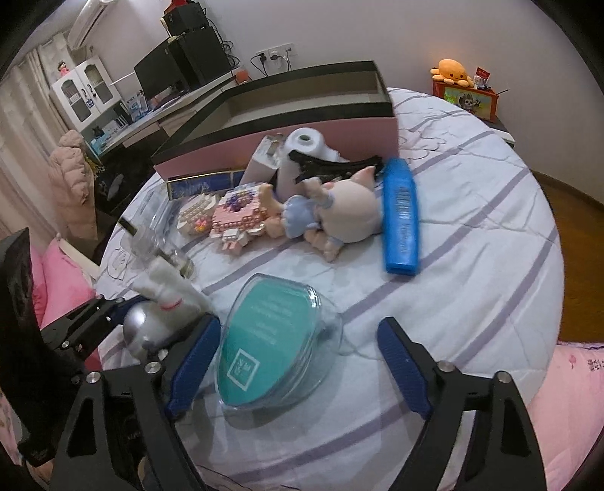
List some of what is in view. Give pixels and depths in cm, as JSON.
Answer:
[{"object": "paper roll", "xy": [306, 147], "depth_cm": 15.1}, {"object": "blue bar-shaped case", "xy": [402, 219], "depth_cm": 13.2}, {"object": "teal insert", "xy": [272, 340], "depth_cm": 9.7}, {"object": "doll", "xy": [340, 215], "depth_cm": 13.0}, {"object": "striped bedspread", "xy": [472, 264], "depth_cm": 11.3}, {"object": "pink brick model", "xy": [238, 219], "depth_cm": 16.2}]

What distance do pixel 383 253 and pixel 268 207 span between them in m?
0.081

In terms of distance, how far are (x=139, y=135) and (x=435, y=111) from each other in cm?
160.1

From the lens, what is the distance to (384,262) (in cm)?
12.8

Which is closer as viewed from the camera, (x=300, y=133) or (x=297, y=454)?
(x=297, y=454)

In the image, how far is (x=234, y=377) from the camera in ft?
0.311

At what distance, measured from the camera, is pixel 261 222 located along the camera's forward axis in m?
0.161

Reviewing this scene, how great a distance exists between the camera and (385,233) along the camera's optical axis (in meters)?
0.135

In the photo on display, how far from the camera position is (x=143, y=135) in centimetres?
107.8

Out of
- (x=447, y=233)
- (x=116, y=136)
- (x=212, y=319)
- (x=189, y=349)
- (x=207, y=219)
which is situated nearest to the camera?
(x=189, y=349)

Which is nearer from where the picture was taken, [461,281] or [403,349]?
[403,349]

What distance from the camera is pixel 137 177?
4.881 feet

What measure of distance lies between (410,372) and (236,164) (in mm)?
229

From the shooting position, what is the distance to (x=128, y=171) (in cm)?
143.2

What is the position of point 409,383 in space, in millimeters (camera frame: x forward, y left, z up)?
(71, -42, -47)

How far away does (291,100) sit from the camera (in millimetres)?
336

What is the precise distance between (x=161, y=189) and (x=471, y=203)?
0.295 m

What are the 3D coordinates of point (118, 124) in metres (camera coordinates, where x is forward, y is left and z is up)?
(1.548, 1.833, 1.389)
